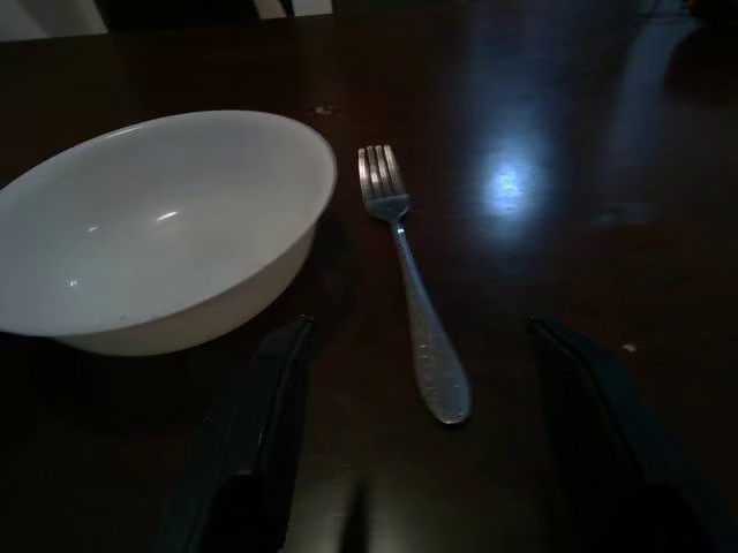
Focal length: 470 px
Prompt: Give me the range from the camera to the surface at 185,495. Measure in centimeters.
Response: approximately 6cm

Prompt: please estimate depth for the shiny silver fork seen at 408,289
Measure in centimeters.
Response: approximately 21cm

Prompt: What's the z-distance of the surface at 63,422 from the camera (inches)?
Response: approximately 7in

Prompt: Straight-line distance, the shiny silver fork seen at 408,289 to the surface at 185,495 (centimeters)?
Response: approximately 15cm

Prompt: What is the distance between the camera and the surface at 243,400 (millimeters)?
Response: approximately 76mm

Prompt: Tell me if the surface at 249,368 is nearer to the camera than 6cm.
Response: no

